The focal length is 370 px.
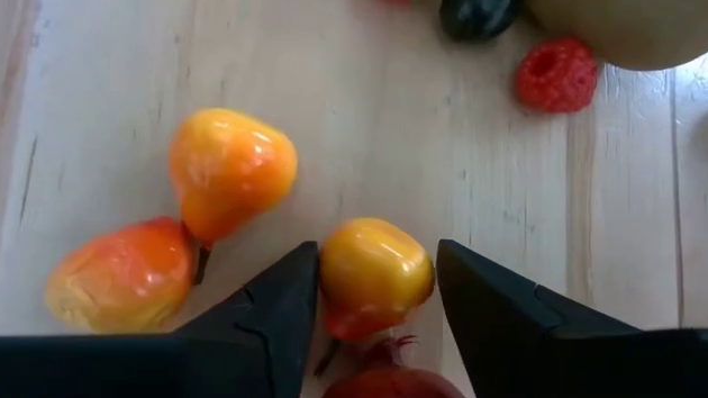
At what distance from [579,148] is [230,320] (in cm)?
12.8

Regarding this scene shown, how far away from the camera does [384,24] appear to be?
0.12 metres

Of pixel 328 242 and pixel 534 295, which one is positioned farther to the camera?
pixel 328 242

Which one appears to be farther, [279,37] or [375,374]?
[279,37]

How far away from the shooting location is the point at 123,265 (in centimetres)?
8.4

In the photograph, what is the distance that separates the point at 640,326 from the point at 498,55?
0.11 m

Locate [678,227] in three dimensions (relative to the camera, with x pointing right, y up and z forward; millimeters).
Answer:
(118, -10, 132)

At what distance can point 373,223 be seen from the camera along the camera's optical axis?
0.331 ft

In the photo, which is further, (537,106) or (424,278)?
(537,106)

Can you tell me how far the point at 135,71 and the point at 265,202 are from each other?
63mm

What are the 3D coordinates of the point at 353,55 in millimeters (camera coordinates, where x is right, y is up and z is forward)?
(0, 48, 122)

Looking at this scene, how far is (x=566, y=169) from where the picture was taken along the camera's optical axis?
0.13 metres

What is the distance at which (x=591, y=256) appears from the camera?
12.7 cm

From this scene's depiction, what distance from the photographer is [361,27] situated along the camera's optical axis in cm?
12.4

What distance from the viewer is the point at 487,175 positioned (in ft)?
0.41

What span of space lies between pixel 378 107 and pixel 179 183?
6.6 centimetres

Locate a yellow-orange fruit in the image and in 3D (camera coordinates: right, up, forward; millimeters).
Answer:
(373, 273), at (5, -19, 92)

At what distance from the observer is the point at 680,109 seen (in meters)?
0.14
